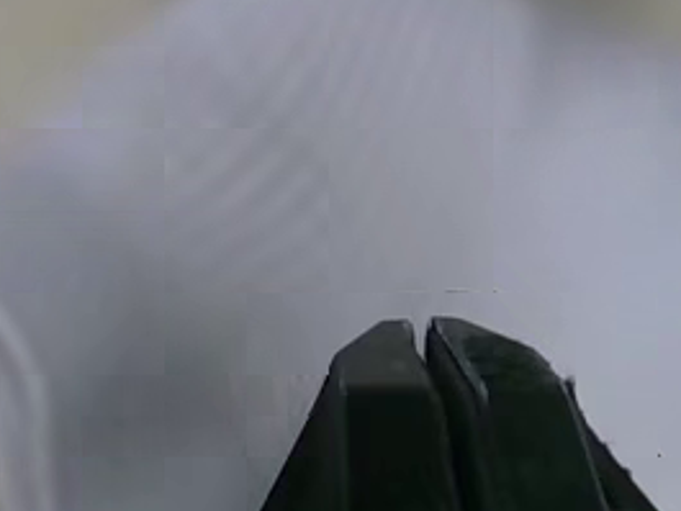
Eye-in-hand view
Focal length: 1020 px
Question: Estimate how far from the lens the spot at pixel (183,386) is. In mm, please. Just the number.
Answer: 102

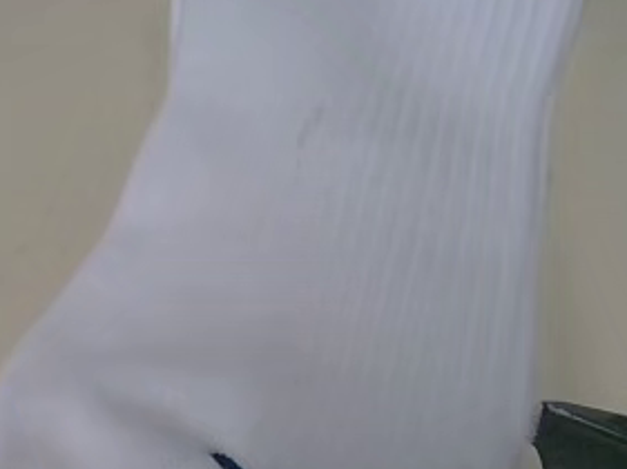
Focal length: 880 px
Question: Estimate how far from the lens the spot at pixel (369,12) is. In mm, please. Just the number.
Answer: 199

